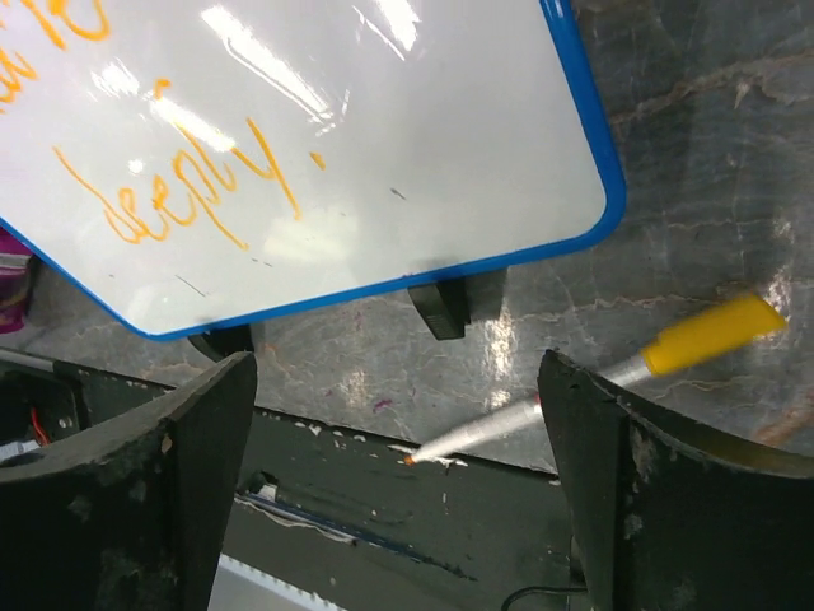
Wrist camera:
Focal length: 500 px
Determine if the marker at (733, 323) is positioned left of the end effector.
no
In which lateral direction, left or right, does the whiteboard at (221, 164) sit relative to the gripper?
To line up with the whiteboard, the gripper must shift left.
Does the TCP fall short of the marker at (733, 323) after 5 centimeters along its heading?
no
